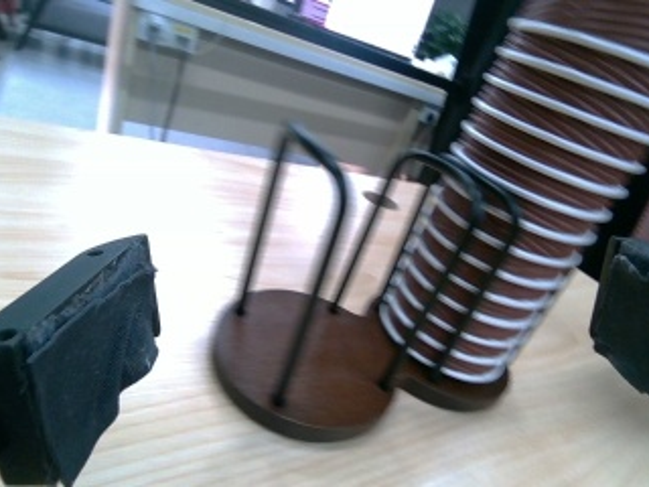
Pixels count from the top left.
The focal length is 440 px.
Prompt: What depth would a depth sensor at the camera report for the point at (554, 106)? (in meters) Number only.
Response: 0.19

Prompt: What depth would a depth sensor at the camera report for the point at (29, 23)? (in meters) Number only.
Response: 3.02

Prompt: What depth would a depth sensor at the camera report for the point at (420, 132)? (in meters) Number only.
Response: 1.96

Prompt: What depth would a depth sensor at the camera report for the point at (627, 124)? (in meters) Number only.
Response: 0.19

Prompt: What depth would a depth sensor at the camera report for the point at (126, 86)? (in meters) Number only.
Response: 1.37

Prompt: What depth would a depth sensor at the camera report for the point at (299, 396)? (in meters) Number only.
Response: 0.21

